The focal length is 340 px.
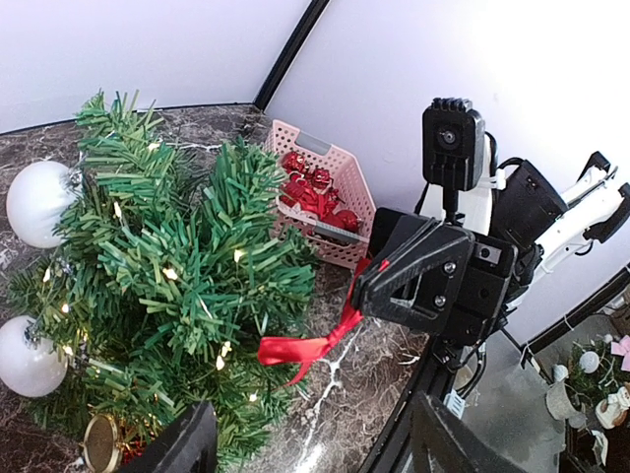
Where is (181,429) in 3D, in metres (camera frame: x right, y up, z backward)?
(-0.031, -0.047, -0.070)

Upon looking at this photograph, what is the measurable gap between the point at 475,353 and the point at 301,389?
429 millimetres

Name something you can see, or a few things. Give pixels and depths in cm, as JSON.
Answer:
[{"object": "red bow", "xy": [295, 347], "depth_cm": 14.2}]

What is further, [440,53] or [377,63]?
[377,63]

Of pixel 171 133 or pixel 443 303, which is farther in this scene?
pixel 171 133

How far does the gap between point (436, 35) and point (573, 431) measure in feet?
3.536

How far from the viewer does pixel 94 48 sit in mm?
434

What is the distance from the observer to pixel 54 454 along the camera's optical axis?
0.658 feet

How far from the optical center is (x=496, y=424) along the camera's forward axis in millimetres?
511

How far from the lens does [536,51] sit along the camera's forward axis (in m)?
0.529

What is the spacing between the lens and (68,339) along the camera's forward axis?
137 mm

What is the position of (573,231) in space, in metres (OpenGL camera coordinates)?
(0.305, 0.008, -0.303)

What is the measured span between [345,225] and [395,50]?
1.496 feet

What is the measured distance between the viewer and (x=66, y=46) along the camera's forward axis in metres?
0.388

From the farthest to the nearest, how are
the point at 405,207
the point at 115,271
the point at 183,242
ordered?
1. the point at 405,207
2. the point at 183,242
3. the point at 115,271

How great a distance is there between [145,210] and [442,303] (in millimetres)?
166

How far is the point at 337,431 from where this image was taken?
1.222 ft

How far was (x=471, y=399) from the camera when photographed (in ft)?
1.716
